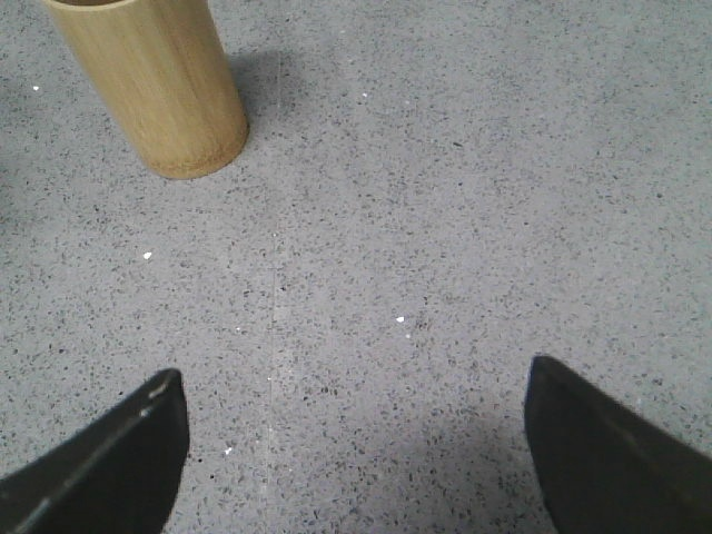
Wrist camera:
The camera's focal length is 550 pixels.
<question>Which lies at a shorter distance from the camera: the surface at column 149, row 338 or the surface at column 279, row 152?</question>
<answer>The surface at column 149, row 338</answer>
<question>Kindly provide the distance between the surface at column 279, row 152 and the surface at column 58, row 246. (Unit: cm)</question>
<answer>15.3 cm</answer>
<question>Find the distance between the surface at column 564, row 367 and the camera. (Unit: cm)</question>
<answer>10.5 cm</answer>
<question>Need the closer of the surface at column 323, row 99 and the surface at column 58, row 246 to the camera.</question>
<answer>The surface at column 58, row 246</answer>
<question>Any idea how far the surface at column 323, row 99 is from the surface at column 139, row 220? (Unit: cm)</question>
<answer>15.4 cm</answer>
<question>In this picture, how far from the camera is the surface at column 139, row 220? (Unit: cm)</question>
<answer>35.4 cm</answer>
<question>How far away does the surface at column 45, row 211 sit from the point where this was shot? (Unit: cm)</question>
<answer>36.3 cm</answer>
